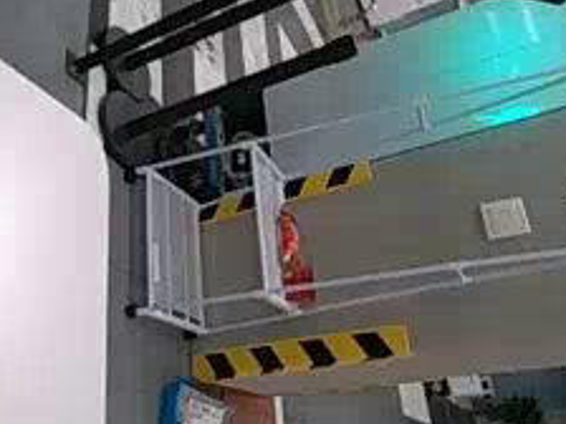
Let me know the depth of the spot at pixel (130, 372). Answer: 1.71 metres
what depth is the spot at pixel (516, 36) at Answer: 2.19 metres
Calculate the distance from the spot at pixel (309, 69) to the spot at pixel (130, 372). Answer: 1.14 metres
